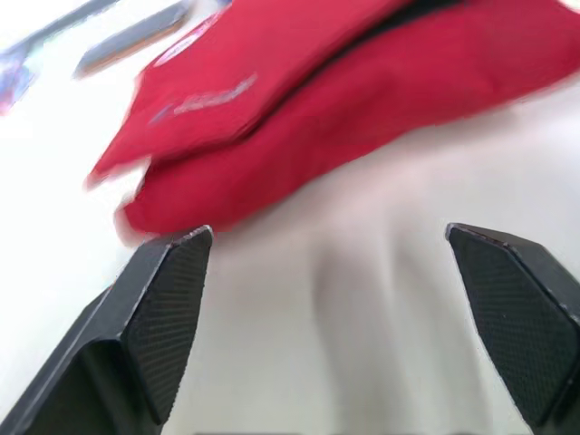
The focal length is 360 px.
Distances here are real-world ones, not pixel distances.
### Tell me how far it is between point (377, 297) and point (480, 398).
The distance is about 1.6 inches.

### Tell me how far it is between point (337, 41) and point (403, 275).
The distance is about 3.2 inches.

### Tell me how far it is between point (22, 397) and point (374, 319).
The distance is about 3.7 inches.

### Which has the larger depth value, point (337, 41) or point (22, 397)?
I'd go with point (337, 41).

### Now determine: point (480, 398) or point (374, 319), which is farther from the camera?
Point (374, 319) is further.

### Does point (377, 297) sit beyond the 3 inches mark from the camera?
Yes.

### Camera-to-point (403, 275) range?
Somewhere near 4.8 inches.

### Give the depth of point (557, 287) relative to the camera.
That's 2.5 inches.

